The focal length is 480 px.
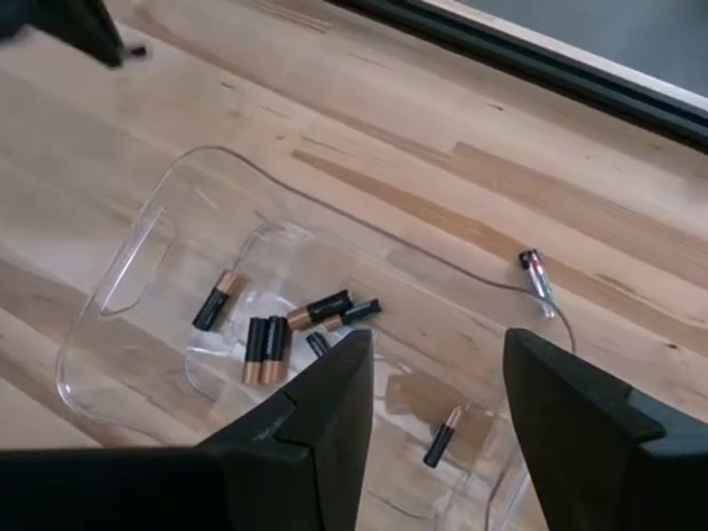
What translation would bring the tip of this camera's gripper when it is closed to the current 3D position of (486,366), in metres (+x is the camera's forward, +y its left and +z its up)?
(0.230, -0.074, -0.054)

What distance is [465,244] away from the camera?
35.9 centimetres

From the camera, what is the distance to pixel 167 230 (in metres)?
0.41

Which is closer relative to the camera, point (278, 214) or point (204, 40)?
point (278, 214)

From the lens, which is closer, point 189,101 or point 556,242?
point 556,242

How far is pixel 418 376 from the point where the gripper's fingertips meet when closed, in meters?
0.25

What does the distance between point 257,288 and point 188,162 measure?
128 millimetres

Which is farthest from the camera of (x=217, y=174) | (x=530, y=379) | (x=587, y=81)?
(x=217, y=174)

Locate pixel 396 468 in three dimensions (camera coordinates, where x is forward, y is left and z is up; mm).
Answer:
(335, -30, -143)

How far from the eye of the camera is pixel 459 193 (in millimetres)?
368

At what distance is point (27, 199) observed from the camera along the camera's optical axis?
0.44 m

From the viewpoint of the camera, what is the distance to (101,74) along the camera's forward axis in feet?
1.49

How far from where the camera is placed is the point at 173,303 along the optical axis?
39.4 cm

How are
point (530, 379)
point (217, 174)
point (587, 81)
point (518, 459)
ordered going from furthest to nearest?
point (217, 174) > point (587, 81) > point (518, 459) > point (530, 379)

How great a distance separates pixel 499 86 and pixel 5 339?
451 millimetres

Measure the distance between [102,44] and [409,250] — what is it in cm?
27.5

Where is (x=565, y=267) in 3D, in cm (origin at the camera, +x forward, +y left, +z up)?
(34.2, -15.7, -0.2)

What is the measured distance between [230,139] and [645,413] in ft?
1.32

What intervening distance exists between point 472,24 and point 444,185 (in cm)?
13.6

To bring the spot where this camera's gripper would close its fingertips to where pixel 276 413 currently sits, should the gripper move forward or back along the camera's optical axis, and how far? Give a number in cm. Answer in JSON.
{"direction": "back", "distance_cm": 4.1}

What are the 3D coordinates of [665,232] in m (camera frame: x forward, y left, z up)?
(0.332, -0.231, 0.024)

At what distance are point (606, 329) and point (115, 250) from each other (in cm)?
39.0

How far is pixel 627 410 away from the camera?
0.06 m

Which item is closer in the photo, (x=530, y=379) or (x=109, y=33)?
(x=530, y=379)

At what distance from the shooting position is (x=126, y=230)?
1.364ft

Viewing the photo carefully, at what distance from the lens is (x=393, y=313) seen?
35.9 centimetres

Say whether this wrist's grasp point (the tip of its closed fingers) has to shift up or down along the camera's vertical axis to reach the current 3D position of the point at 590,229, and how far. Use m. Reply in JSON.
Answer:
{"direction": "up", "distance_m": 0.046}
